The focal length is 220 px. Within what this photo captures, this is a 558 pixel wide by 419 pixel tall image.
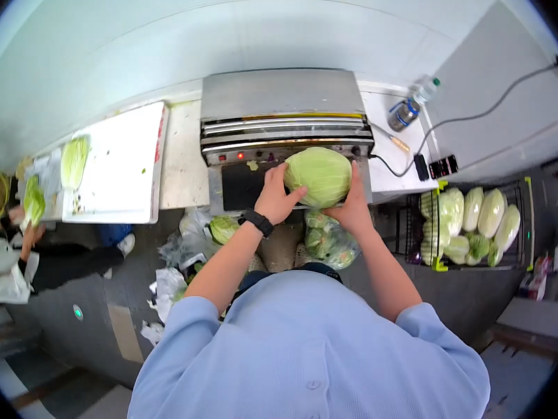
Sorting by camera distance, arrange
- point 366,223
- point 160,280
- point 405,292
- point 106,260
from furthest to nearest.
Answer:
1. point 106,260
2. point 160,280
3. point 366,223
4. point 405,292

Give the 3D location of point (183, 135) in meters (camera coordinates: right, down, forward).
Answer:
(-0.357, -0.276, 0.717)

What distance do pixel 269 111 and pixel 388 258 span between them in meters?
0.478

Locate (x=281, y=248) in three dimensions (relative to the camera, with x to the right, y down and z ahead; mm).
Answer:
(17, 266, 1455)

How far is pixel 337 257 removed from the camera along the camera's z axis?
4.337 feet

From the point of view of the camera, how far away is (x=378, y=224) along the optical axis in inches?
59.28

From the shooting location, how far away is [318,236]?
135.3 centimetres

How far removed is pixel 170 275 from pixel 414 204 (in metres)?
1.373

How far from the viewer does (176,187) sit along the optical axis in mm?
696

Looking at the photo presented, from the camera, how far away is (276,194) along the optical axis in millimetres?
432

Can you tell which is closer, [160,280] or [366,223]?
[366,223]

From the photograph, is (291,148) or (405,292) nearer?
(405,292)

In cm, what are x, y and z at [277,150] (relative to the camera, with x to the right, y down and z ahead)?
(-0.4, -16.5, 58.6)

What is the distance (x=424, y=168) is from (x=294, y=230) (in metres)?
0.952

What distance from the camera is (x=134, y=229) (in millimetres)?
1378

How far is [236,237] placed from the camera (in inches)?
14.88

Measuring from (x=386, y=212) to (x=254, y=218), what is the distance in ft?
4.343

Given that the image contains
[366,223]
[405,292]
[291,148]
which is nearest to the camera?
[405,292]

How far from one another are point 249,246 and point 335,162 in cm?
26.8

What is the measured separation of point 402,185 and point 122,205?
41.15 inches

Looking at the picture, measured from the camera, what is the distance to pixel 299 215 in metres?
1.462

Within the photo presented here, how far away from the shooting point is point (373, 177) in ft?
2.530

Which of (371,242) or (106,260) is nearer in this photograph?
(371,242)
